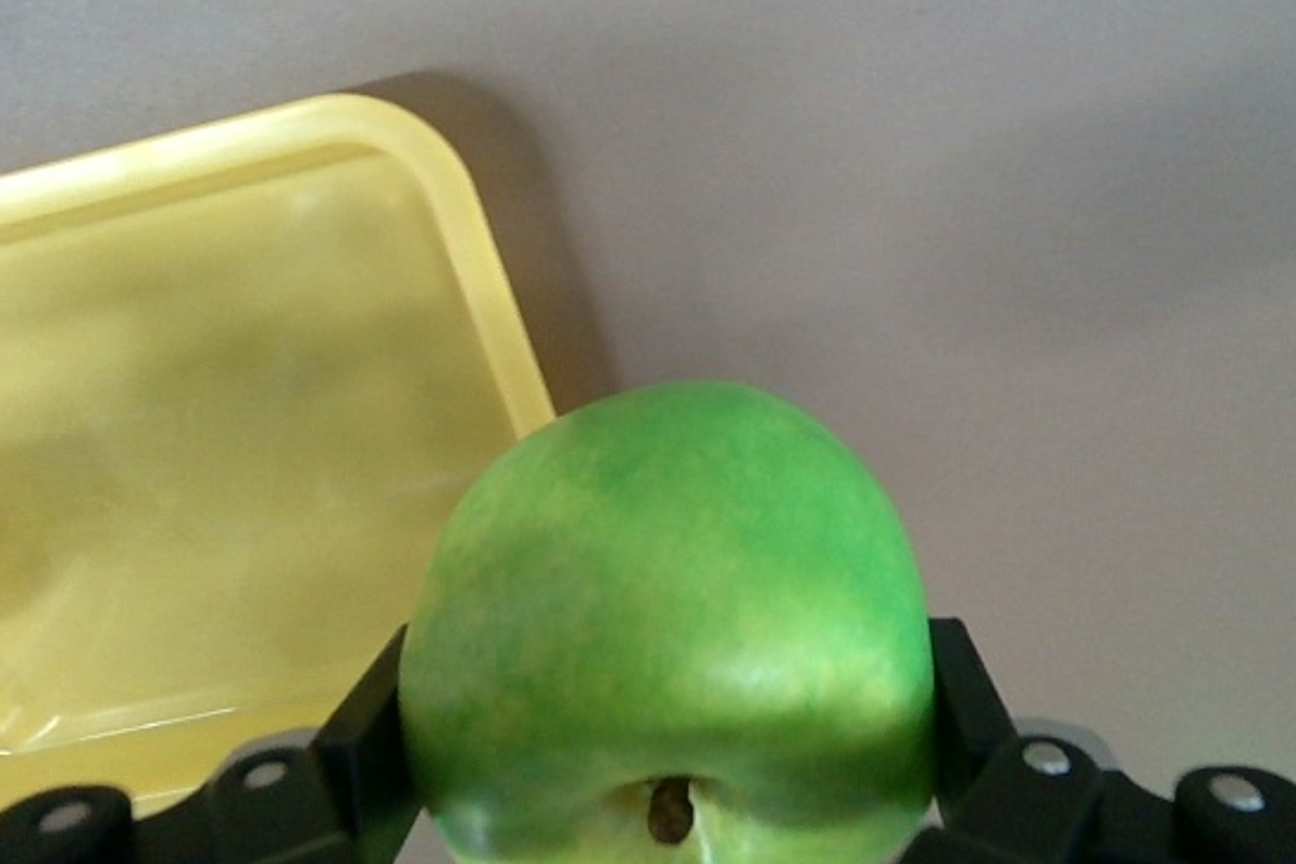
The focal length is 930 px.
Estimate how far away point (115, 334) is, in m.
0.320
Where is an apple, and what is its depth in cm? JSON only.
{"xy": [668, 677], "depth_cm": 11.0}
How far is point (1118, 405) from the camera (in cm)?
34.3
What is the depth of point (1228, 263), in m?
0.321
